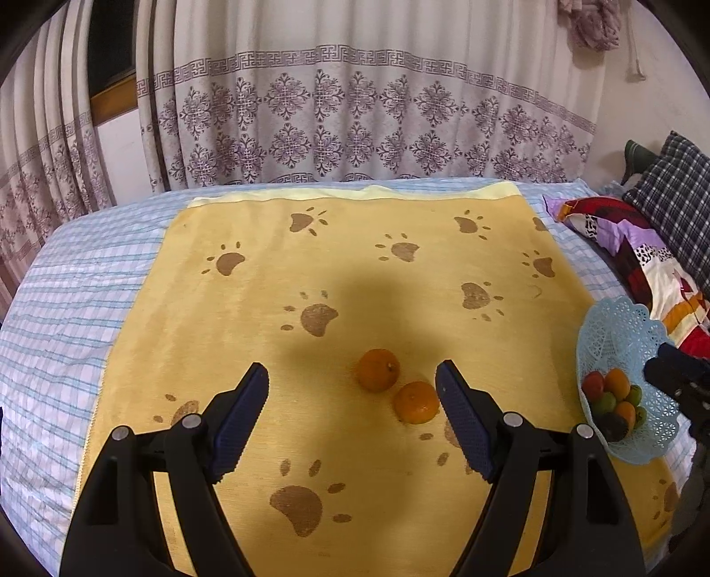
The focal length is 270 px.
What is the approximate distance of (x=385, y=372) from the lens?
22.4cm

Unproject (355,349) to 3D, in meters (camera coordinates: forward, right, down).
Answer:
(0.264, 0.004, 0.055)

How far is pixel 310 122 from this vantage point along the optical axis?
67.0 cm

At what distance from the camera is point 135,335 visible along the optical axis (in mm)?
246

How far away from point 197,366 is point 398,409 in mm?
194

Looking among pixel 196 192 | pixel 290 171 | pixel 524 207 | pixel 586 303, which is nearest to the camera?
pixel 586 303

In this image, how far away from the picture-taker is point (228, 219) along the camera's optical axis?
15.48 inches

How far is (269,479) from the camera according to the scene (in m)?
0.17

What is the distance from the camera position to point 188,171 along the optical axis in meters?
0.60

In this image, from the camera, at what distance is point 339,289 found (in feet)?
1.04

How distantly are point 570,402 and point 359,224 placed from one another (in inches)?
14.51

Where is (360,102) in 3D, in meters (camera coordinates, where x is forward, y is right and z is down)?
(0.629, 0.025, -0.533)

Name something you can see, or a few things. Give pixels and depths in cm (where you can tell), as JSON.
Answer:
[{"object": "blue checked bedsheet", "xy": [67, 311]}, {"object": "light blue lace basket", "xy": [621, 329]}, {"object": "yellow paw-print towel", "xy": [355, 275], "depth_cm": 33.2}, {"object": "plaid pillow", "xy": [675, 191]}, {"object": "patterned curtain", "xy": [355, 111], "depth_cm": 64.8}]

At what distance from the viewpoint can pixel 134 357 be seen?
225 mm

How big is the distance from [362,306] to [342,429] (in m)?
0.14

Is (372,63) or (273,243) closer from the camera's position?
(273,243)

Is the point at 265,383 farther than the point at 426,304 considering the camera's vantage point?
No

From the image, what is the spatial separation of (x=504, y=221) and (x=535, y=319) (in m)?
0.21
